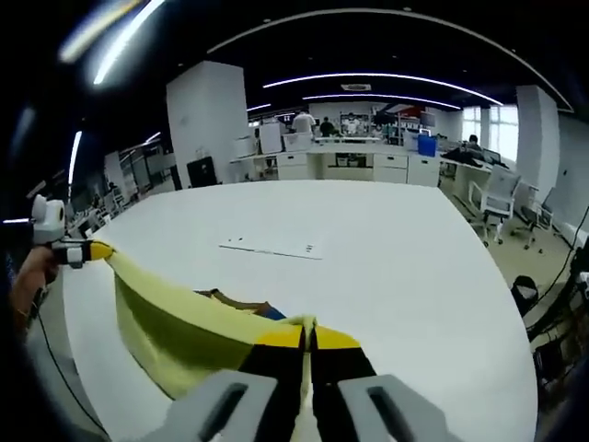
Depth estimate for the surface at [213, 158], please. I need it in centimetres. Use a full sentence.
The surface at [213, 158] appears at a camera distance of 245.6 cm.
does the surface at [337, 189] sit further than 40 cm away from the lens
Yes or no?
Yes.
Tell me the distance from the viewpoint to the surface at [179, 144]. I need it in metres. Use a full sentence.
Measured from the camera, the surface at [179, 144] is 2.382 m away.
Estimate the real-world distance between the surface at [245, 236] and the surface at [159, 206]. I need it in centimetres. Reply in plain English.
Straight-line distance, the surface at [245, 236] to the surface at [159, 206]: 93.7 cm.
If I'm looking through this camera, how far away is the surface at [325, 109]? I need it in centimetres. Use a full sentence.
In this image, the depth of the surface at [325, 109] is roughly 528.6 cm.
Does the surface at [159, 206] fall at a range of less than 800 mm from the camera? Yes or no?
No.
